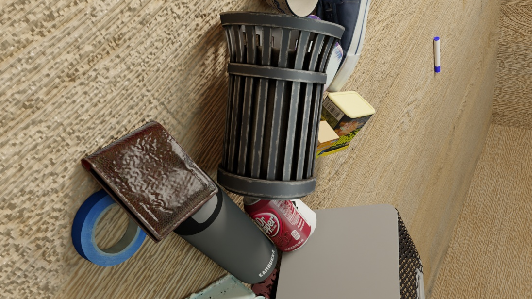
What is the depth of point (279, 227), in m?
0.67
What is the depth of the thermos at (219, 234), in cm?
64.4
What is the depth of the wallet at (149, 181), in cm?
50.2
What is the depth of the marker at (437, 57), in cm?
155.7
